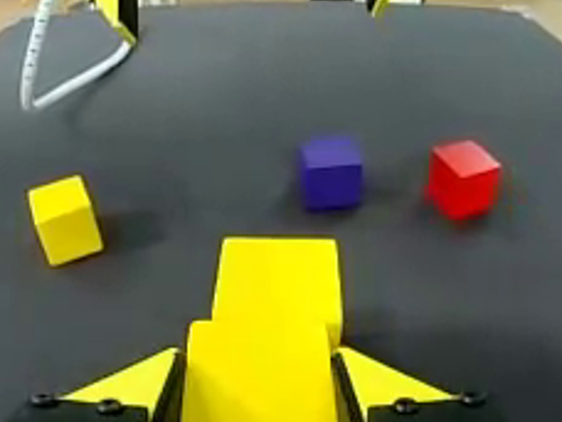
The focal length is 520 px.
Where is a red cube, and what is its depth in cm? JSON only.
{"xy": [467, 173], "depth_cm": 26.6}
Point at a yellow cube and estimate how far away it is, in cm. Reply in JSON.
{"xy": [60, 208], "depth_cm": 24.4}
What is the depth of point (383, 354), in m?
0.207
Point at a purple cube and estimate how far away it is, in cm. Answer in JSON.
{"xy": [329, 161], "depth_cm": 27.8}
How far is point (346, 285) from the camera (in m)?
0.241
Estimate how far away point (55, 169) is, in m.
0.325
